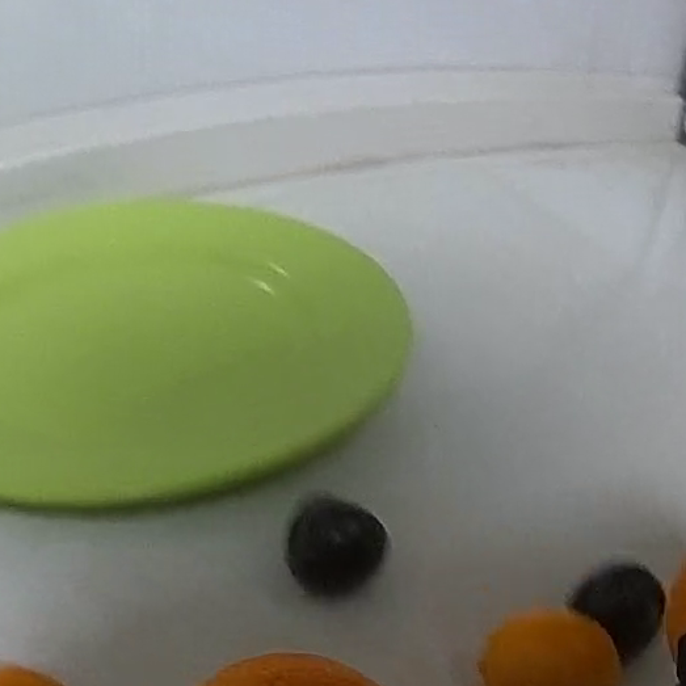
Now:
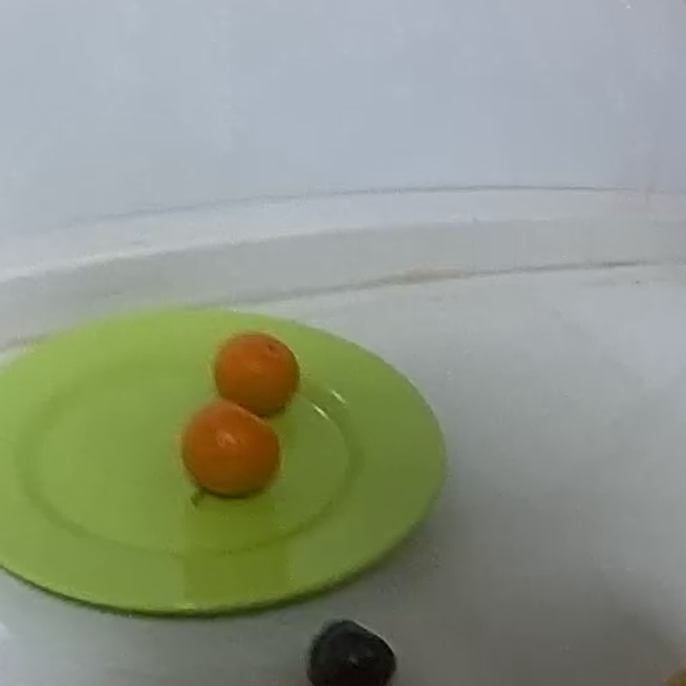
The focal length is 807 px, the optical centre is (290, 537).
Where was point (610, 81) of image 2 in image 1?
out of view
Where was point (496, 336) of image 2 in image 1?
[447, 213]
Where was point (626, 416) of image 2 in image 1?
[595, 283]
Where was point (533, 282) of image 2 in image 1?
[478, 164]
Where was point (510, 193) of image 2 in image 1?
[448, 74]
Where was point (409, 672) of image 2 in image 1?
[403, 552]
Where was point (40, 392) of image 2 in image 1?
out of view
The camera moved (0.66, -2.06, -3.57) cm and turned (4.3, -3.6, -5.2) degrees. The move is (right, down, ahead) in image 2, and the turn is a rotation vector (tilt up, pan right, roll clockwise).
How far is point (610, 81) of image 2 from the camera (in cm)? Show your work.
In image 1: out of view, so can't triangulate
Depth by eye ≈ 49.8 cm
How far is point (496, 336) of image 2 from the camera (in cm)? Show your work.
In image 1: (447, 213)
Lens distortion: too large to triangulate
Depth by eye ≈ 47.7 cm
